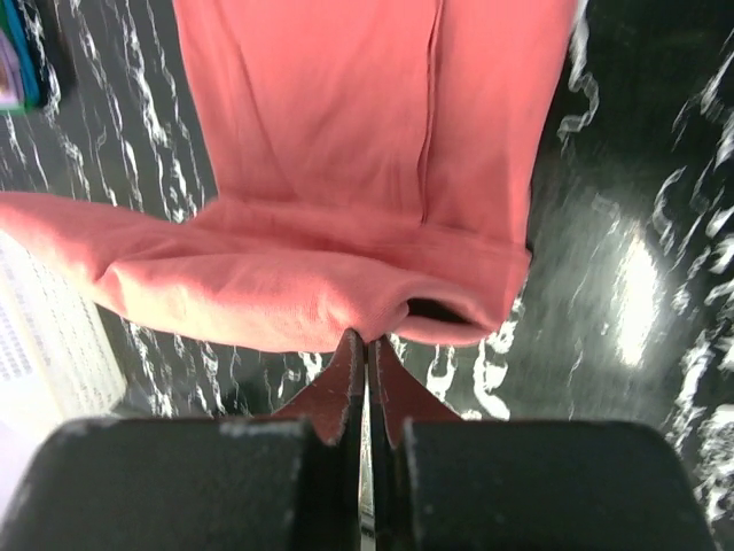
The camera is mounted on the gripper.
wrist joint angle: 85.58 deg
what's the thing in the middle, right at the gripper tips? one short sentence It's a piece of coral-pink fabric, partly folded over.
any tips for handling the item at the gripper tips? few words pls Pinch an edge, lift slowly
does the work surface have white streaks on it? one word Yes
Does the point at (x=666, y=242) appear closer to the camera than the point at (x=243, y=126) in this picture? Yes
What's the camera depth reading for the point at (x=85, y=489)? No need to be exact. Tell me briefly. Maybe 31 mm.
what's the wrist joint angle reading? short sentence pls The wrist joint angle is 85.58 deg.
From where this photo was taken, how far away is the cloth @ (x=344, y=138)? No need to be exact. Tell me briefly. Estimated at 296 mm.
